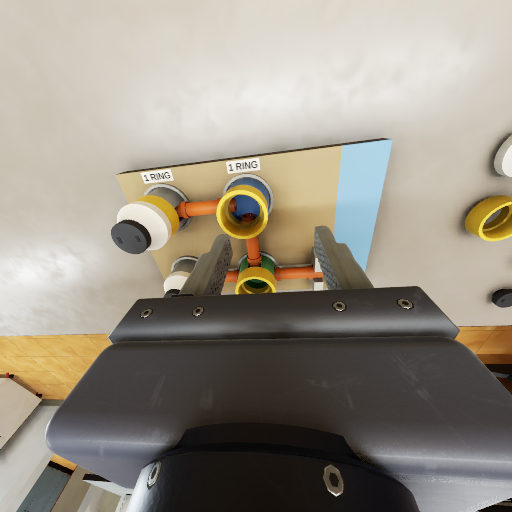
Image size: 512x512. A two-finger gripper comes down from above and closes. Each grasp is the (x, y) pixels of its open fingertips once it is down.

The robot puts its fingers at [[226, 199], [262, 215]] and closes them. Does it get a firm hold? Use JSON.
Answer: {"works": false, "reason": "too_narrow"}

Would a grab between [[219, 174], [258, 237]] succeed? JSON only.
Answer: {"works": true}

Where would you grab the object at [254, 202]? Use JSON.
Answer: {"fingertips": [[214, 191], [277, 213]]}

